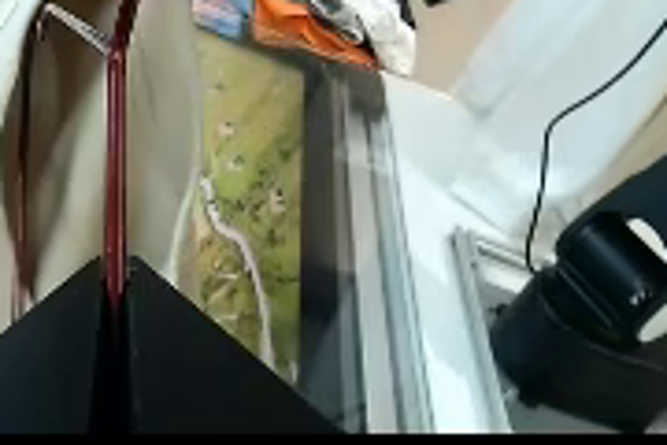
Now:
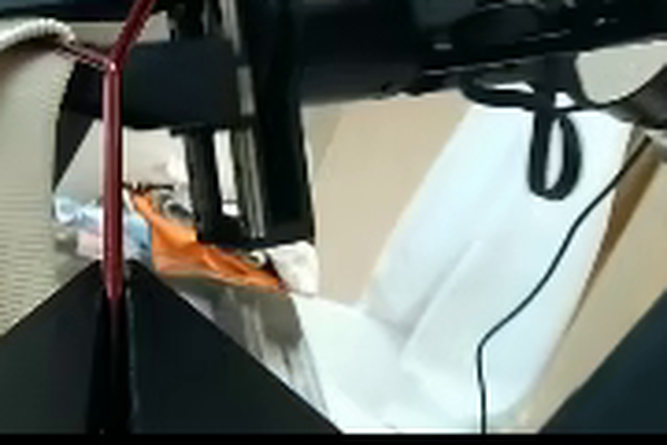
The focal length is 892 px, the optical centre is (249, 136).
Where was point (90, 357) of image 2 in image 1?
on the gripper
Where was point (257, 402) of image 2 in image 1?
on the gripper
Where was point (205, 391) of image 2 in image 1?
on the gripper
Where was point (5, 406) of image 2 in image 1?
on the gripper
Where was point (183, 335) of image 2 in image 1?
on the gripper
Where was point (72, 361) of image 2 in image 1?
on the gripper
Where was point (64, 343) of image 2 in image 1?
on the gripper
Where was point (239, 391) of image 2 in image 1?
on the gripper
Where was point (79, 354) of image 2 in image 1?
on the gripper
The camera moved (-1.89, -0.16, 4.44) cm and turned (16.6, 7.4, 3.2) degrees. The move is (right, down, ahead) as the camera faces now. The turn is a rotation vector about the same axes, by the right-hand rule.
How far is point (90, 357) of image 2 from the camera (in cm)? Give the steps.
Same point in image 1: it moves with the camera, so can't triangulate
Depth ≈ 11.8 cm
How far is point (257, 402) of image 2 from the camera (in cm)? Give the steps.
Same point in image 1: it moves with the camera, so can't triangulate
Depth ≈ 10.5 cm
